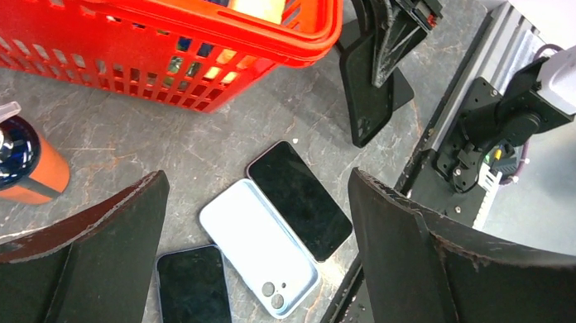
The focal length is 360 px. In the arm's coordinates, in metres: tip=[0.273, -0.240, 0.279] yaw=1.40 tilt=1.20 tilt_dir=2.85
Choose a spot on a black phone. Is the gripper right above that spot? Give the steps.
Black phone: at (280, 174)
Spot straight below the gripper: (192, 221)
Offset right in the image ≈ 0.103 m
Offset up in the image ≈ 0.057 m
Image right, in the arm's axes = (cos(yaw), sin(yaw)) = (cos(1.40), sin(1.40)) = (0.170, 0.985)
Image up, in the arm's axes = (-sin(yaw), cos(yaw)) = (-0.985, 0.170)
Move = offset right × image right + offset up × image up = 0.103 × (0.170, 0.985) + 0.057 × (-0.985, 0.170) = (-0.039, 0.111) m
New position = tip + move = (0.273, -0.240) + (-0.039, 0.111) = (0.234, -0.129) m
Distance to move = √((-0.039)² + 0.111²) = 0.118 m
Lined up (within 0.02 m)? 0.118 ≥ 0.02, so no
